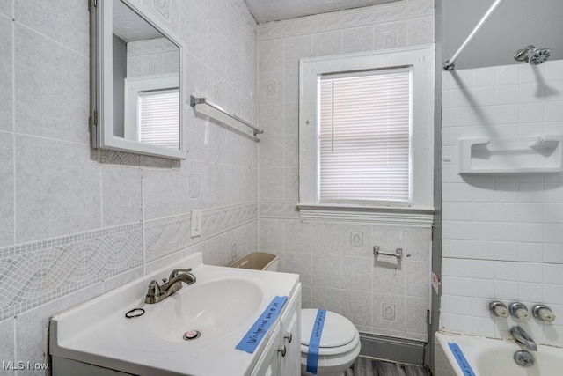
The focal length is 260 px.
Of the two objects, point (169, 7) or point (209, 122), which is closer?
point (169, 7)

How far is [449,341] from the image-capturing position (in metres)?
1.40

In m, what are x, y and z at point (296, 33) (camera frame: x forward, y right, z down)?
(1.85, 0.10, -1.11)

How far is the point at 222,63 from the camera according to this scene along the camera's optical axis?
1.43 m

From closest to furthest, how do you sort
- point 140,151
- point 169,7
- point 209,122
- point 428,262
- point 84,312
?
point 84,312, point 140,151, point 169,7, point 209,122, point 428,262

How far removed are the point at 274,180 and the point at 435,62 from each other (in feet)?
4.20

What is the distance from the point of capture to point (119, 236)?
813 mm

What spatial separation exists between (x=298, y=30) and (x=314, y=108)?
0.59 meters

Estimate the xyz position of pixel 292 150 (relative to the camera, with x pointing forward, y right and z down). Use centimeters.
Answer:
(187, 8, -27)

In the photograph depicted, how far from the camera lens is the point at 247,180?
1759 mm

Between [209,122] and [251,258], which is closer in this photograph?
[209,122]

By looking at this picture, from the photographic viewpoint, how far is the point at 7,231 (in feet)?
1.79

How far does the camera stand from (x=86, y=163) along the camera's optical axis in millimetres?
709

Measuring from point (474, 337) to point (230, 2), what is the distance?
2.38 meters

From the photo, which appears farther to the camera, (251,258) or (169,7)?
(251,258)

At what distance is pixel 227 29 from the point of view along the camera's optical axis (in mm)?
1498

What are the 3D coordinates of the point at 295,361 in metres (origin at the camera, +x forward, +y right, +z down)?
(1.04, 0.06, 0.70)

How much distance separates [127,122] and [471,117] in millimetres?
1668

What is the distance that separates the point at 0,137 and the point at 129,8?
0.57 m

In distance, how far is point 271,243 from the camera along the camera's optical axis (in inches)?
75.7

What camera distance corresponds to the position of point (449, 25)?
4.74 ft

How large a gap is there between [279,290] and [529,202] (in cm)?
142

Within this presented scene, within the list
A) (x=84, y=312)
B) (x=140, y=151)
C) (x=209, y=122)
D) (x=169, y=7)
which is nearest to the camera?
(x=84, y=312)
